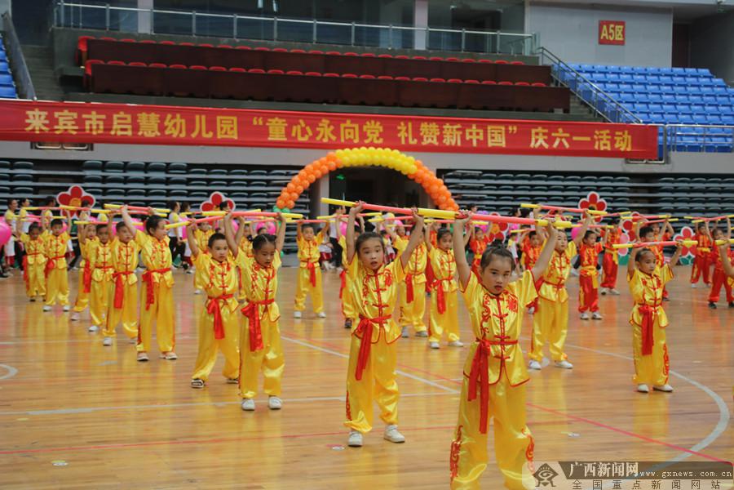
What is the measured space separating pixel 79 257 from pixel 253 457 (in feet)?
54.2

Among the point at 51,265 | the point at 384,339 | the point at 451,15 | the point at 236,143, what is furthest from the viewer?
the point at 451,15

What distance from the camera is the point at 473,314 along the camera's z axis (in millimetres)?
5277

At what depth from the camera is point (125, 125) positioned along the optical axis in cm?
2045

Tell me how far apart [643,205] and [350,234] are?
19451 millimetres

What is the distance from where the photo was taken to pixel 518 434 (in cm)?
505

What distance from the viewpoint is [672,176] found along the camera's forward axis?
2531 cm

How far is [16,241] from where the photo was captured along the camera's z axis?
2041 cm

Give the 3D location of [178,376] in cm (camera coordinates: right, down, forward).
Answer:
(-185, 129, 900)

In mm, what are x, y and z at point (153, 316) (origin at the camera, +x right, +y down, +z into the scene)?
(-2279, 763, 9836)

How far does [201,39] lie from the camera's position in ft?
78.9

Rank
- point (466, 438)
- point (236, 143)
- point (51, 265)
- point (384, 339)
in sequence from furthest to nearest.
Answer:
point (236, 143), point (51, 265), point (384, 339), point (466, 438)

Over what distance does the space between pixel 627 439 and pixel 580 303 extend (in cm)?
800

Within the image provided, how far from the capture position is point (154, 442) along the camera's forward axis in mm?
6379

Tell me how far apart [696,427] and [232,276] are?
13.6 feet

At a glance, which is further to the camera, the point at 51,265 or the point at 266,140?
the point at 266,140

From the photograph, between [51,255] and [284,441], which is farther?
[51,255]

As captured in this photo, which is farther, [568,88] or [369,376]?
[568,88]

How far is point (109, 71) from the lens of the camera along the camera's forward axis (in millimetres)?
21703

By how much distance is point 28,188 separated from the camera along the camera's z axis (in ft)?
68.3

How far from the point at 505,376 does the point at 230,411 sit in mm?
3031

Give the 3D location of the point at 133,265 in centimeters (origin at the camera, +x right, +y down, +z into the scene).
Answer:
(-273, 23, 1075)

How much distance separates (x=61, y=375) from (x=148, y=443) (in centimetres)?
308
